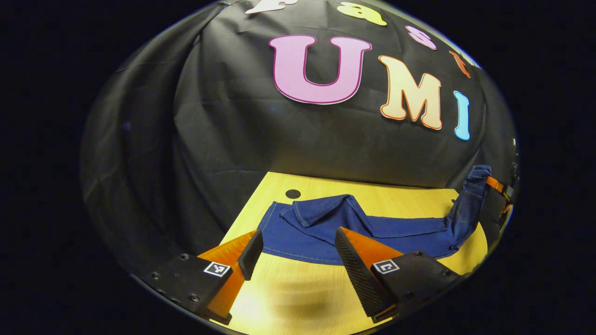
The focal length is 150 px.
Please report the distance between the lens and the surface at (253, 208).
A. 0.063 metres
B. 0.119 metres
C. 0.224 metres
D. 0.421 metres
D.
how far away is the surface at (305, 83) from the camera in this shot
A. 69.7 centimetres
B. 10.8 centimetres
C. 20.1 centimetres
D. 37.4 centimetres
D.
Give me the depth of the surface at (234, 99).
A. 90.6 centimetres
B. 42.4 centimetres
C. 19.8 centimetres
B.
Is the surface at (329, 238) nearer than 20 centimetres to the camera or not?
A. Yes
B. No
B.
